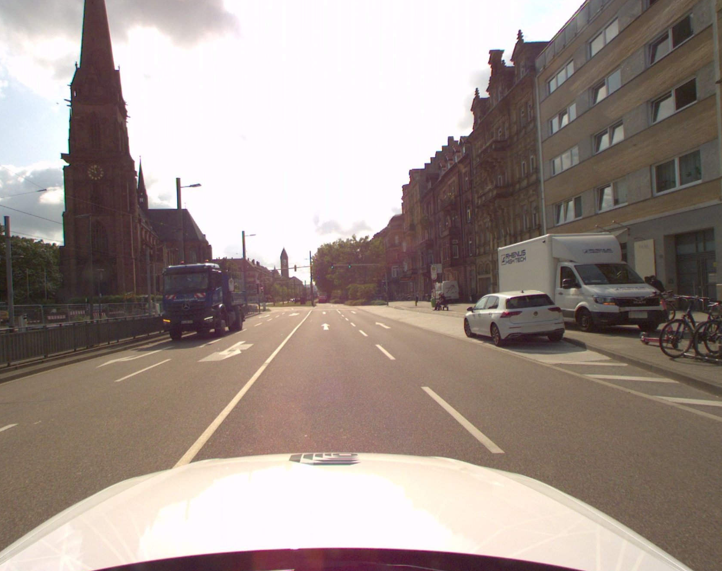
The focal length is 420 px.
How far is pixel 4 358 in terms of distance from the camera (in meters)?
9.60

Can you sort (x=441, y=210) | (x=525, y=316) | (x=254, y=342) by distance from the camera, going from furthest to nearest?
(x=441, y=210) > (x=254, y=342) > (x=525, y=316)

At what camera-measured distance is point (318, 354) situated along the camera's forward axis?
10.9m

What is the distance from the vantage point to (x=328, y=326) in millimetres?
22017

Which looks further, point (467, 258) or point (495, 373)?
point (467, 258)

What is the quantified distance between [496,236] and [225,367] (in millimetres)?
35066

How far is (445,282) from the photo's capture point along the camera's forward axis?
49.5 m

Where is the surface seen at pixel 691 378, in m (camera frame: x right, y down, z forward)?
(4.92, 1.40, 6.87)

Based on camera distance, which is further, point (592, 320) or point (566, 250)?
point (566, 250)

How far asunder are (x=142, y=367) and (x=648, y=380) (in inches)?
416

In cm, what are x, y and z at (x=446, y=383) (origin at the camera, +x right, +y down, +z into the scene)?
(140, 164, 725)

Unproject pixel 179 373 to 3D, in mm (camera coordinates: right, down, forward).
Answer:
(-4104, 1938, 8977)

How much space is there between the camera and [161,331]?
20230 millimetres

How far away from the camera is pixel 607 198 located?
27.9 meters

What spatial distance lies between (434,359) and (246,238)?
38.3 metres

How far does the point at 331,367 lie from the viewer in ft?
29.7

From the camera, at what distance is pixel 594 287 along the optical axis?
13811mm

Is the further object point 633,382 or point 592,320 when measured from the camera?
point 592,320

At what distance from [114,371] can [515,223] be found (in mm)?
33595

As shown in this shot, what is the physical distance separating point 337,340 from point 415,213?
59.0 m

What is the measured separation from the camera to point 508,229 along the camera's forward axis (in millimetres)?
37491

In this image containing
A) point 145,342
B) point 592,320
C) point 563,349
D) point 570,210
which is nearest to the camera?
point 563,349

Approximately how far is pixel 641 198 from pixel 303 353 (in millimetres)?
20489
